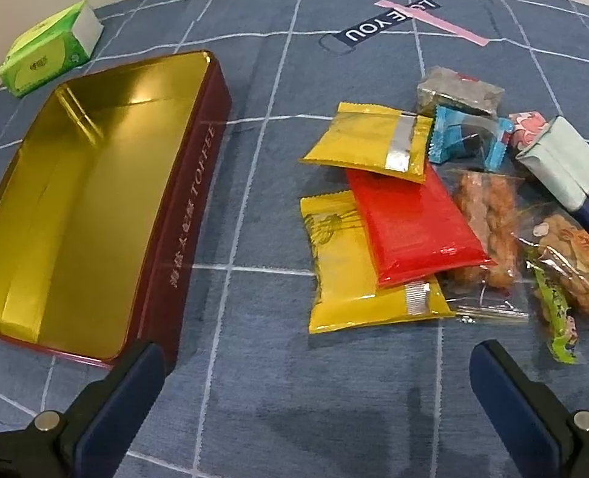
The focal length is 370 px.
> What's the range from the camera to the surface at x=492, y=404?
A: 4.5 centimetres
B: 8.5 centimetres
B: 8.5 centimetres
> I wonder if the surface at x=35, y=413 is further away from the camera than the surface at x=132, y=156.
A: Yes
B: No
B: No
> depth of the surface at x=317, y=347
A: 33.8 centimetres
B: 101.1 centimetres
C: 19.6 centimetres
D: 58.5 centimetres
C: 19.6 centimetres
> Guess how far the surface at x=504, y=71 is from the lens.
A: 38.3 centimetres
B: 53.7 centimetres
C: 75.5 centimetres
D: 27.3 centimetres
D: 27.3 centimetres
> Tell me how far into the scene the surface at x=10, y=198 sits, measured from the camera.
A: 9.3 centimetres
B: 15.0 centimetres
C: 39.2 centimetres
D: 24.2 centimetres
D: 24.2 centimetres
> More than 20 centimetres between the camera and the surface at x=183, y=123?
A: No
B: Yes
B: Yes
